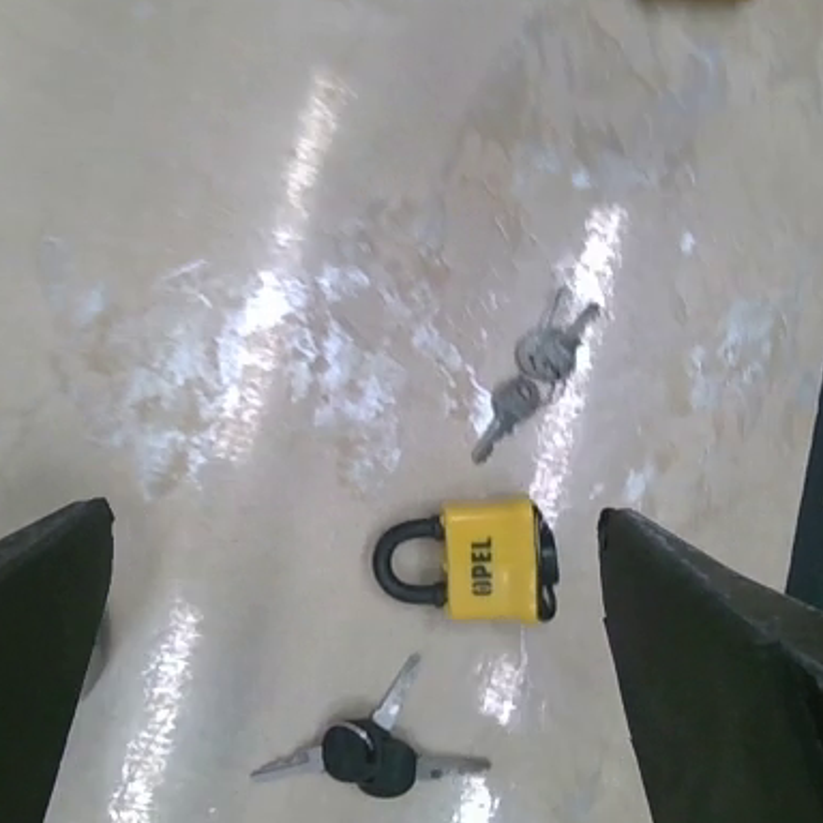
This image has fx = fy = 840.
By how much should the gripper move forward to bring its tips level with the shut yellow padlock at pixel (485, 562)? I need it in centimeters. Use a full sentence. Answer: Ignoring sideways offset, the shut yellow padlock at pixel (485, 562) is ahead of the fingertips along the gripper's axis by 7.9 cm.
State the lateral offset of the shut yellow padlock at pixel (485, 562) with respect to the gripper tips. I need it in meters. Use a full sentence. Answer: Compared with the fingertips, the shut yellow padlock at pixel (485, 562) sits off to the side by 0.042 m right.
